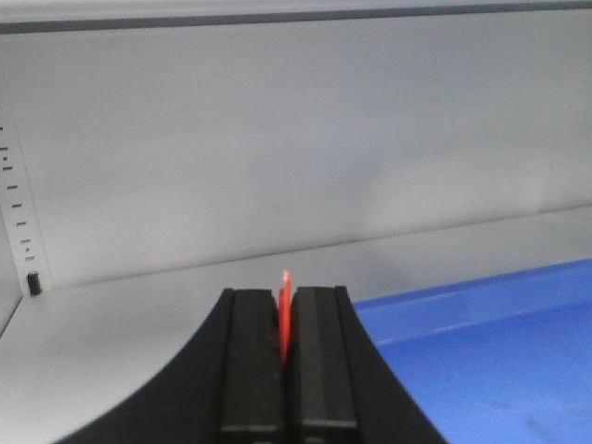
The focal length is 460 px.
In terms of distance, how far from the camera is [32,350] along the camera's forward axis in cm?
40.6

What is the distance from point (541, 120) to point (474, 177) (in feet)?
0.379

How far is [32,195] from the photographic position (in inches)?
18.57

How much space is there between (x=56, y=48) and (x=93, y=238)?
19.9 cm

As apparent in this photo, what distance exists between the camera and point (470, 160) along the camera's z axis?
1.996 ft

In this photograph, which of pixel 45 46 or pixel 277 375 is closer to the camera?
pixel 277 375

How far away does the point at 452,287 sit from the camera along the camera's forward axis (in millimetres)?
416

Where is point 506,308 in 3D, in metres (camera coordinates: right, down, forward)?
(0.188, 0.077, 0.425)

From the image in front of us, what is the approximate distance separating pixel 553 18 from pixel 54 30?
56.9cm

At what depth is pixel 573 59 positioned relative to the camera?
599 millimetres

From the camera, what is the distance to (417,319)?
0.402m

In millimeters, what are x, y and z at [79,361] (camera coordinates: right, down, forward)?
(-181, 117, 390)

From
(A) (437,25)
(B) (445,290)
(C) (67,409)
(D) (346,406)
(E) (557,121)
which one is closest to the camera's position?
(D) (346,406)

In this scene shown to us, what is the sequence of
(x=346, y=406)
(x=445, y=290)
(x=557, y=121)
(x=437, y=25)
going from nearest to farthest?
1. (x=346, y=406)
2. (x=445, y=290)
3. (x=437, y=25)
4. (x=557, y=121)

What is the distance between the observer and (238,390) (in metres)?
0.079

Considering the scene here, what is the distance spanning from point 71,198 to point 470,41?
0.490 metres

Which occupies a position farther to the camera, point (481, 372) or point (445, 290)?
point (445, 290)

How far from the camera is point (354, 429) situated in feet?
0.232

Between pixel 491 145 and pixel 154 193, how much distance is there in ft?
1.410

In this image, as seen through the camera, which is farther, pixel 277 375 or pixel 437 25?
pixel 437 25

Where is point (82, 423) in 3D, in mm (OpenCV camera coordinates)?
(-149, 141, 328)

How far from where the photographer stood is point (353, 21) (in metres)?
0.504

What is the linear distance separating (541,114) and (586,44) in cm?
10.3
